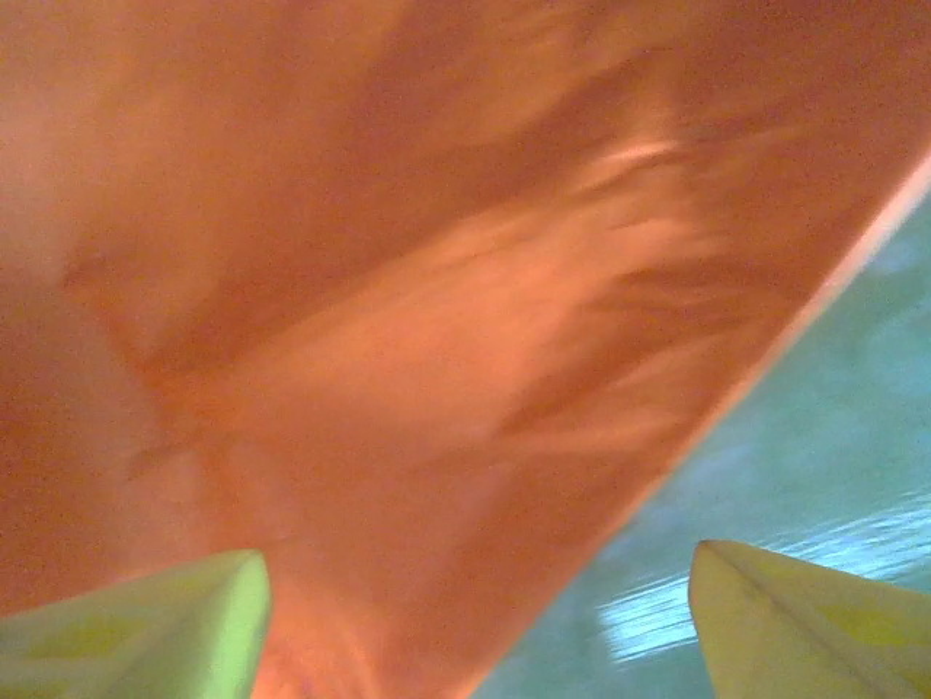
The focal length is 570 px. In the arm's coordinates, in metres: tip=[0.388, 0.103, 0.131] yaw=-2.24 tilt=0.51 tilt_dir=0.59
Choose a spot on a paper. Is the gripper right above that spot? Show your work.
Paper: pixel (408, 290)
Spot straight below the gripper: (638, 370)
Error right in the picture ≈ -0.085 m
Error up in the picture ≈ 0.023 m
Picture right, in the arm's axes = (cos(yaw), sin(yaw)) = (cos(-2.24), sin(-2.24)) = (-0.620, -0.784)
Picture up, in the arm's axes = (-sin(yaw), cos(yaw)) = (0.784, -0.620)
Move = error right · picture right + error up · picture up = -0.085 · (-0.620, -0.784) + 0.023 · (0.784, -0.620) = (0.071, 0.052) m
New position = tip + move = (0.388, 0.103) + (0.071, 0.052) = (0.459, 0.155) m
Length of the move = √(0.071² + 0.052²) = 0.088 m
Lined up (within 0.02 m)? 0.088 ≥ 0.02, so no
